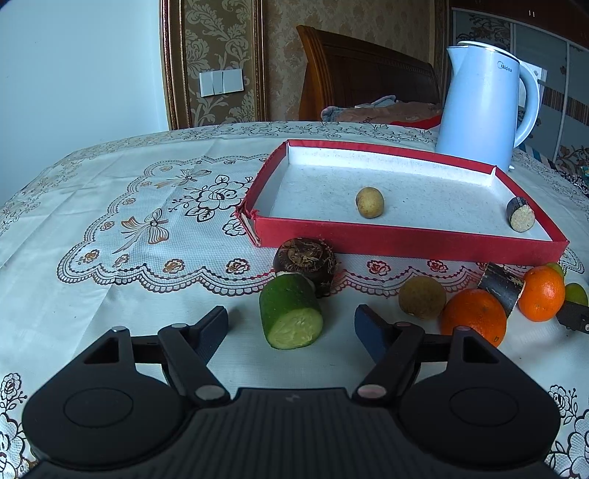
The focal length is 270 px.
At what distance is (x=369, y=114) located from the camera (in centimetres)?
107.4

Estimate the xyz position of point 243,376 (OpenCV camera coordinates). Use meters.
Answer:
(-0.025, 0.070, 0.134)

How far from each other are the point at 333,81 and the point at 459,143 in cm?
93.9

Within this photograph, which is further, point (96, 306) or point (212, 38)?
point (212, 38)

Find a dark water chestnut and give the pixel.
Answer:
(306,260)

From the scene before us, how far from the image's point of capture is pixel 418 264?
0.204 meters

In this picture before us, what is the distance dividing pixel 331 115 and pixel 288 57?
0.341 meters

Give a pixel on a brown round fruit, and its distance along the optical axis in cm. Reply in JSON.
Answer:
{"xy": [422, 297], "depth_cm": 15.3}

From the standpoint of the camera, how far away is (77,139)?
2.166ft

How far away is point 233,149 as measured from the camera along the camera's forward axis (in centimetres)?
43.6

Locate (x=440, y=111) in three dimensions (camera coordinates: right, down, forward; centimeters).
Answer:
(106.3, -95.3, 158.5)

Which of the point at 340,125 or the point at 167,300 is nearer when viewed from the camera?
the point at 167,300

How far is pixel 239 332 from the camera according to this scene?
157mm

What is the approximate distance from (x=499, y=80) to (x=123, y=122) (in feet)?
3.263

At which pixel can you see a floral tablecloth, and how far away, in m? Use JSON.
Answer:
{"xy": [147, 221], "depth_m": 0.255}

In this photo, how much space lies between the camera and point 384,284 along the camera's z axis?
0.190 metres

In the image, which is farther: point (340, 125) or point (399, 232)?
point (340, 125)

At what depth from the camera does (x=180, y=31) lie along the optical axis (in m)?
0.632

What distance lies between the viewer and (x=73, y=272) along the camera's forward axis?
0.637 feet

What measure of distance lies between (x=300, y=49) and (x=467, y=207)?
1.170 meters
